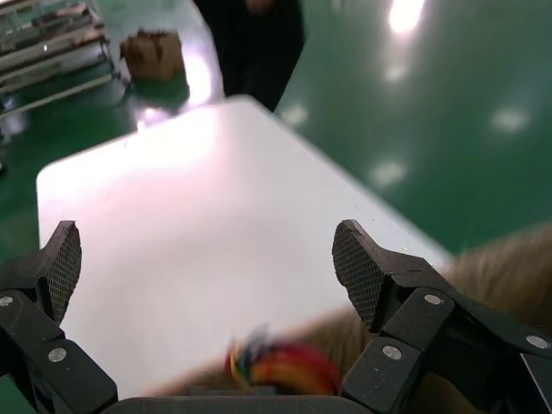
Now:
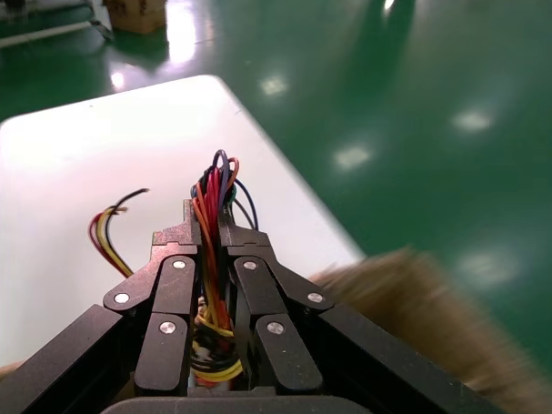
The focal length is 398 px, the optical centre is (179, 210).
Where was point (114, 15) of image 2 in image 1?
[132, 65]
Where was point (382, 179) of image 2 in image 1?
[432, 186]
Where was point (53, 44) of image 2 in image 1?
[78, 101]
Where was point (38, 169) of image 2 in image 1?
[78, 211]
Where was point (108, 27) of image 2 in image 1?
[128, 78]
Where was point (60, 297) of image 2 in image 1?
[115, 340]
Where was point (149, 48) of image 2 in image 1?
[169, 91]
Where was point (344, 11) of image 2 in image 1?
[358, 29]
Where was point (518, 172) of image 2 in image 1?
out of view
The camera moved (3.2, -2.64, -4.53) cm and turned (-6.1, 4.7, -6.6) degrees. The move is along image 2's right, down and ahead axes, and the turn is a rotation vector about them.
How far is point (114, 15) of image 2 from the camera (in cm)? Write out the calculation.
Match in image 1: (132, 65)
Lens distortion: small
Without the rotation = (132, 65) rotated by (6.1, -4.7, 6.6) degrees = (116, 6)
Parallax in y = 6 - 15 = -9 px, too small to triangulate
Estimated depth ≈ 311.5 cm
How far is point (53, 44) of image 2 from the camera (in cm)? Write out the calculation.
Match in image 1: (78, 101)
Lens distortion: small
Without the rotation = (78, 101) rotated by (6.1, -4.7, 6.6) degrees = (55, 37)
Parallax in y = 37 - 44 = -7 px, too small to triangulate
Estimated depth ≈ 302.0 cm
